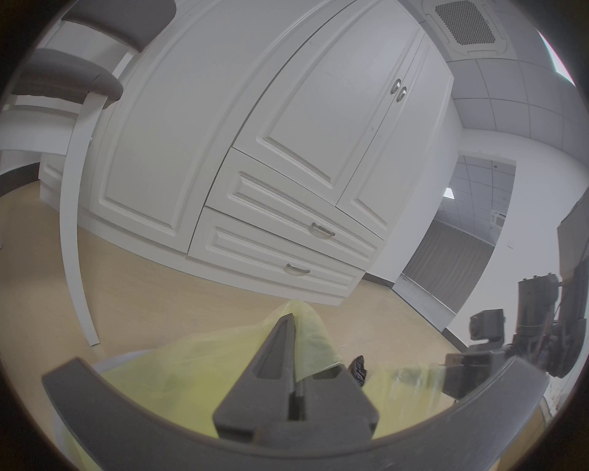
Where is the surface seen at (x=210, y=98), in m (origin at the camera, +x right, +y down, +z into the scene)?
(-0.224, -0.368, 0.310)

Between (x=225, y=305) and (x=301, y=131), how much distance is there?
600mm

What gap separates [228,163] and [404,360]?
1.151m

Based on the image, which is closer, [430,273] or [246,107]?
[246,107]

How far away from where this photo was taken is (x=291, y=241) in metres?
0.567

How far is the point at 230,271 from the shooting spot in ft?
1.779

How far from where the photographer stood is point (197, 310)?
0.391 m

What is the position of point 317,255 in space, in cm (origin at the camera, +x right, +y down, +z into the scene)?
(9.4, 7.6, 63.2)

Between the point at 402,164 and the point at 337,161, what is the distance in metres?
0.368

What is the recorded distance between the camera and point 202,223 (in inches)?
17.36

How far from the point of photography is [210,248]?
480 mm

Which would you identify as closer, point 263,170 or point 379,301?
point 263,170

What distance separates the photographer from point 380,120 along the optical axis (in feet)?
1.591

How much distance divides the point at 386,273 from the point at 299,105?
2.140 metres

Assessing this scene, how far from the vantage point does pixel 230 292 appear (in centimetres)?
54.1

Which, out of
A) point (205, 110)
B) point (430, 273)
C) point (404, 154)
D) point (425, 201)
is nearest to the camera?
point (205, 110)

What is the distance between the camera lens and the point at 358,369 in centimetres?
28.2

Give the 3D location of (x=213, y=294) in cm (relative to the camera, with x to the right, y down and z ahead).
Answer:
(-27.6, 19.6, 48.4)

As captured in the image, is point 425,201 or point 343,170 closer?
point 343,170

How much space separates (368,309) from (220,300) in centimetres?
98.9

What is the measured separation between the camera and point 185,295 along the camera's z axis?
41.0 centimetres

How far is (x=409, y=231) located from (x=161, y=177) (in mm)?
2318

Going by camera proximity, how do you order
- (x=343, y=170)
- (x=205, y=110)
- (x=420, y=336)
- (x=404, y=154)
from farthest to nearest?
1. (x=420, y=336)
2. (x=404, y=154)
3. (x=343, y=170)
4. (x=205, y=110)
